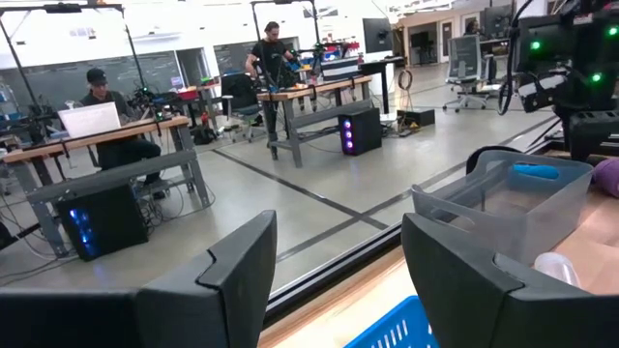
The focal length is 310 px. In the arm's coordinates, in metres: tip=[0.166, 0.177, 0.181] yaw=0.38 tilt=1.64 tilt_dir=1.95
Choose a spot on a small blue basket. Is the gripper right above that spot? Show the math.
Small blue basket: pixel (400, 330)
Where the gripper would land: below the image
Gap right in the image: about 0.040 m
Gap up in the image: about 0.100 m
Image right, in the arm's axes = (cos(yaw), sin(yaw)) = (cos(0.38), sin(0.38)) = (0.929, 0.371)
Image up, in the arm's axes = (-sin(yaw), cos(yaw)) = (-0.371, 0.929)
Move = gap right * image right + gap up * image up = 0.040 * (0.929, 0.371) + 0.100 * (-0.371, 0.929) = (0.000, 0.108) m
New position = tip + move = (0.166, 0.177) + (0.000, 0.108) = (0.166, 0.285) m
Distance to move = sqrt(0.000^2 + 0.108^2) = 0.108 m
Lined up (within 0.02 m)? 0.108 >= 0.02, so no
